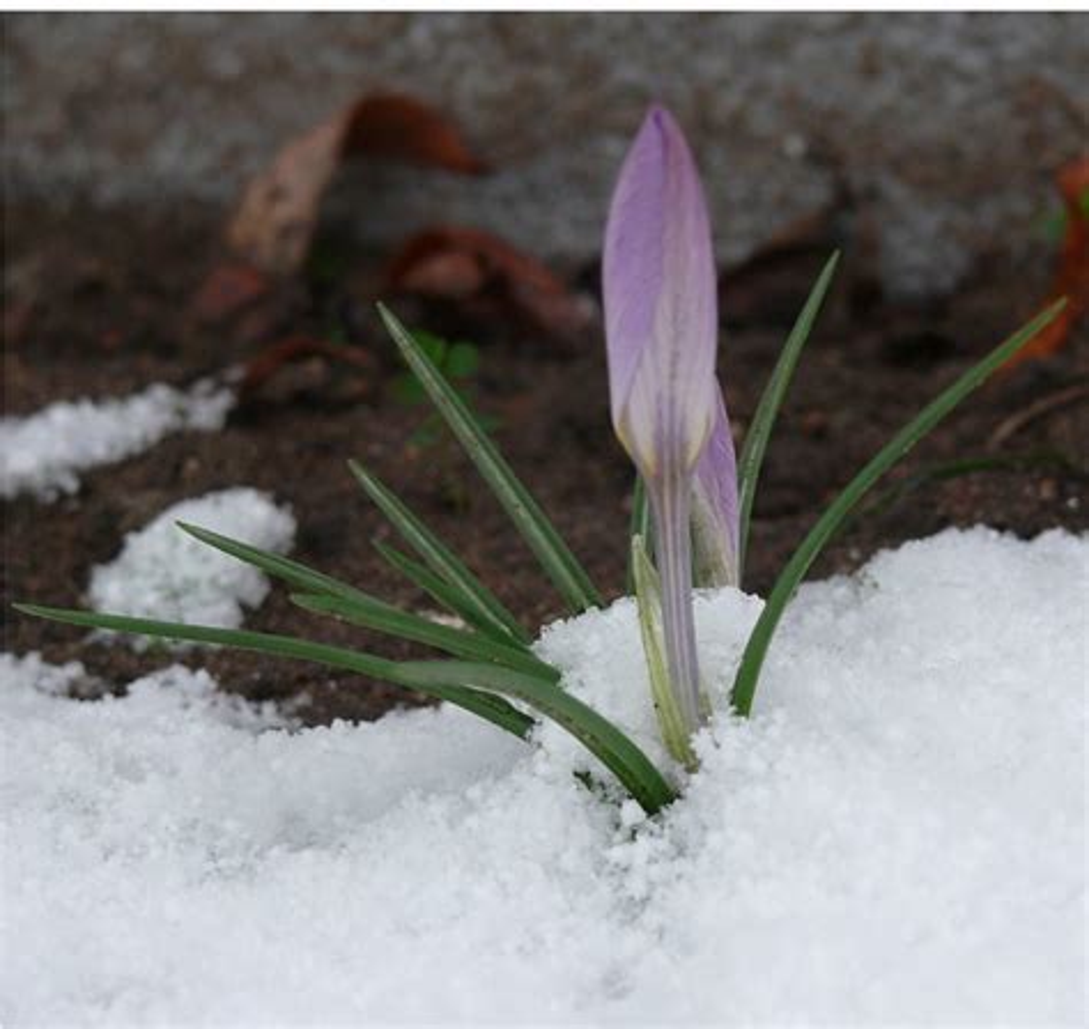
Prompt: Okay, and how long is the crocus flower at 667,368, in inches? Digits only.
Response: 3.5

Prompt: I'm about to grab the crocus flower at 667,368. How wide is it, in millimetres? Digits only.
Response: 14

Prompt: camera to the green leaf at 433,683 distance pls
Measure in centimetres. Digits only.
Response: 39.7

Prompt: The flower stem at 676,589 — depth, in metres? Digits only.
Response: 0.402

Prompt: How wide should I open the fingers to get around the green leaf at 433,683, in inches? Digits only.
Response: 0.2

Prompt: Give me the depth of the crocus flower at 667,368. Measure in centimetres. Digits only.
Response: 37.5

